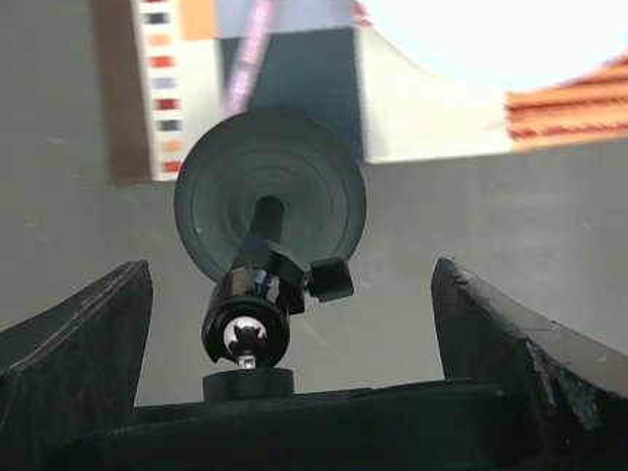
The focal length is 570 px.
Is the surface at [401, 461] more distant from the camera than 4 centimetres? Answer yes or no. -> Yes
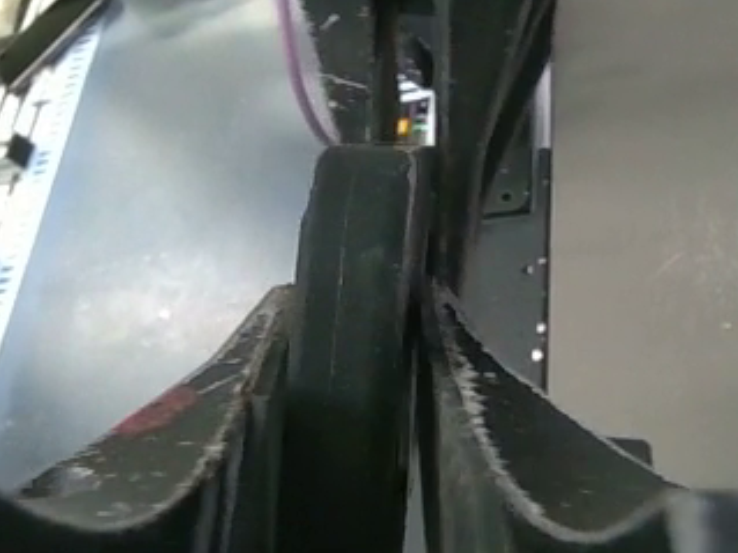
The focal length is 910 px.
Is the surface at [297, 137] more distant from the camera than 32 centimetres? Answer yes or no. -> Yes
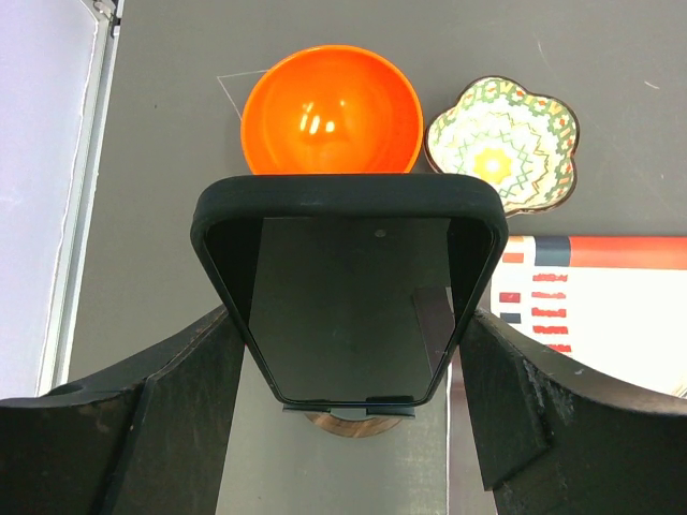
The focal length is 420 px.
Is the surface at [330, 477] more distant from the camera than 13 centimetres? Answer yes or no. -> Yes
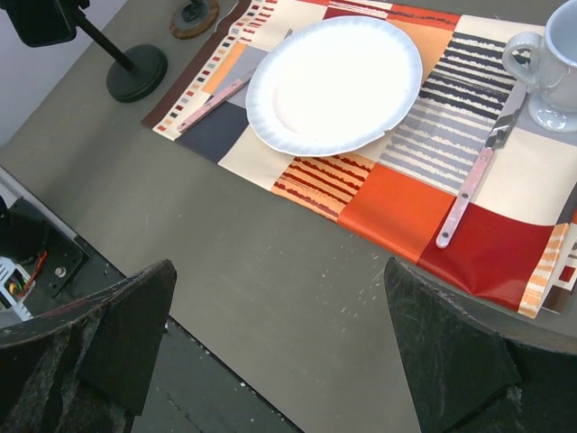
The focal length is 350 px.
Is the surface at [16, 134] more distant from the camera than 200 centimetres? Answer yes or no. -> No
